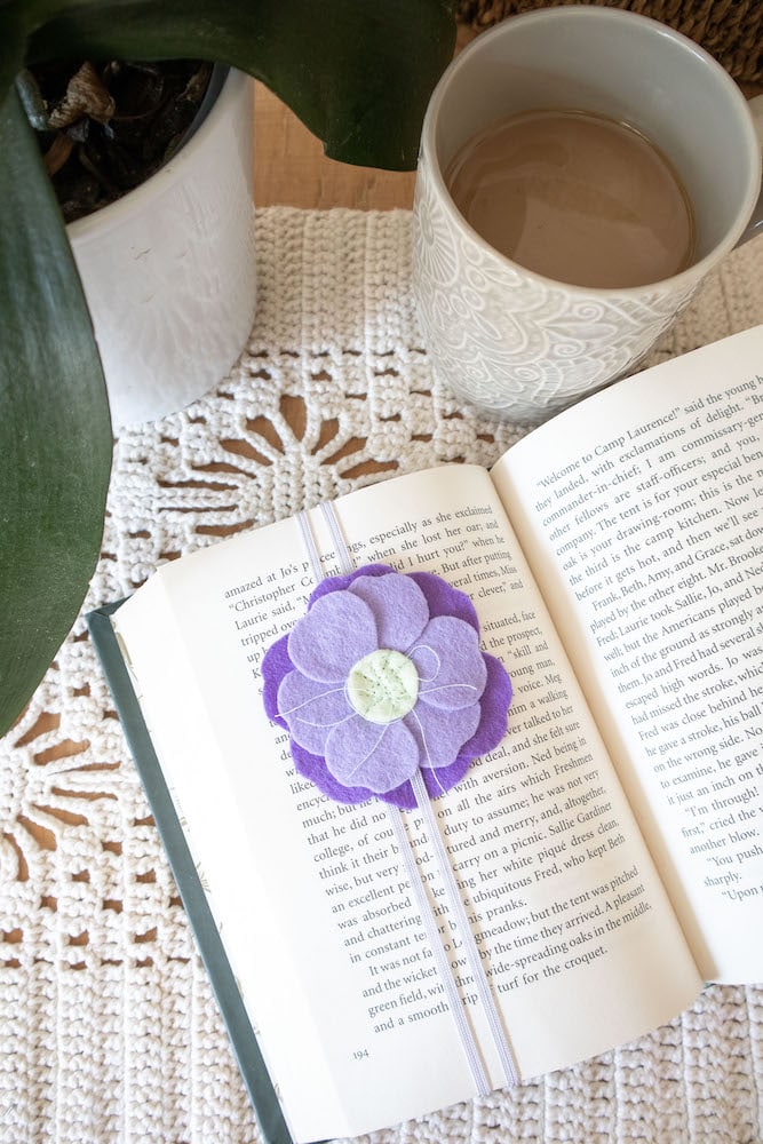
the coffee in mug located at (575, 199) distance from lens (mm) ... 466
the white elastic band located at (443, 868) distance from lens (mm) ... 451
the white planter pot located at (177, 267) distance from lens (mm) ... 426
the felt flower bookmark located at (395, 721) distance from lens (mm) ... 453
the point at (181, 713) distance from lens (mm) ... 469
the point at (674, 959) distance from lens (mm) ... 455
